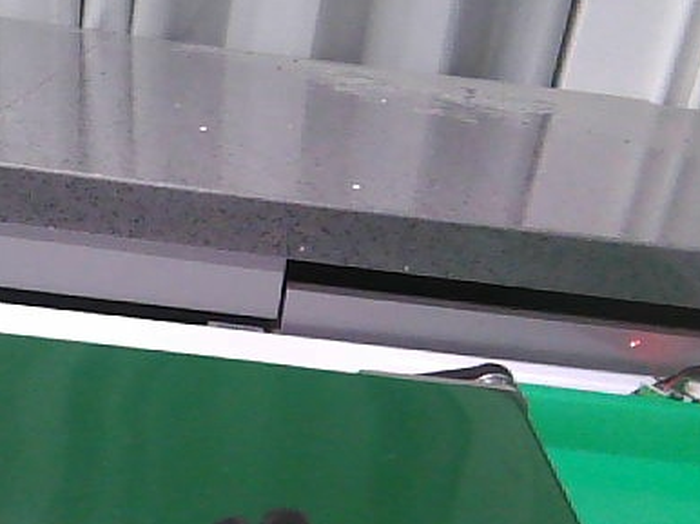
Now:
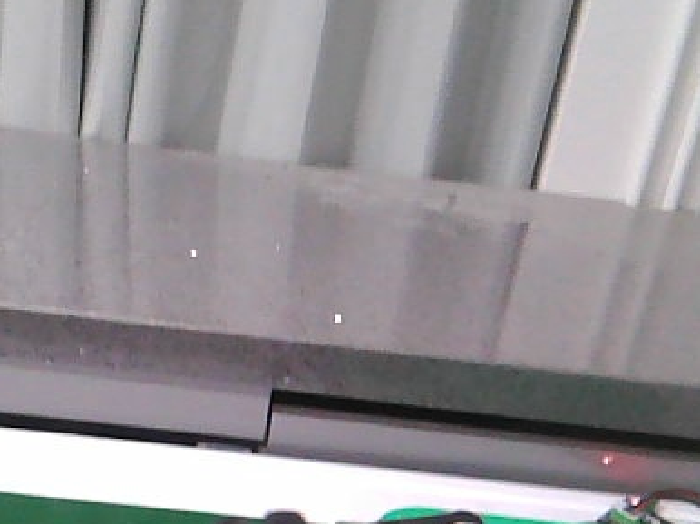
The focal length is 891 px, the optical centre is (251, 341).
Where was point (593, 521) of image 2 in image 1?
[625, 394]
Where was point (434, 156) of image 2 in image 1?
[450, 56]
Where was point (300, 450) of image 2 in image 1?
[316, 330]
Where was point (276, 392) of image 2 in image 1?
[291, 264]
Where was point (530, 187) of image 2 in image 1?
[551, 86]
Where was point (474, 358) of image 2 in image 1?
[500, 225]
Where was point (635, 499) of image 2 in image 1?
[665, 377]
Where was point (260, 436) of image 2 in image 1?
[273, 315]
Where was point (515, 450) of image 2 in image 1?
[540, 327]
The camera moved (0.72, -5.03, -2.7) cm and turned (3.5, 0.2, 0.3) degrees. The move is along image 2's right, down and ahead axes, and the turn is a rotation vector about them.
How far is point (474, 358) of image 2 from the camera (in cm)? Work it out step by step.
Same point in image 1: (500, 225)
Lens distortion: small
Without the rotation = (500, 225) rotated by (-3.5, -0.2, -0.3) degrees = (495, 279)
Parallax in y = 279 - 358 = -79 px
Pixels from centre = 279 - 341 = -62 px
Depth = (focal length * move down - pixels from centre * move ahead) / parallax = (891 * (-5.03) - (-62) * (-2.7)) / (-79) = (-4481.73 - 167.4) / (-79) = -4649.13 / (-79) = 58.8 cm
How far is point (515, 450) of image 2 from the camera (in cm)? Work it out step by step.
Same point in image 1: (540, 327)
Lens distortion: small
Without the rotation = (540, 327) rotated by (-3.5, -0.2, -0.3) degrees = (537, 380)
Parallax in y = 380 - 450 = -70 px
Pixels from centre = 380 - 341 = 39 px
Depth = (focal length * move down - pixels from centre * move ahead) / parallax = (891 * (-5.03) - 39 * (-2.7)) / (-70) = (-4481.73 - (-105.3)) / (-70) = -4376.43 / (-70) = 62.5 cm
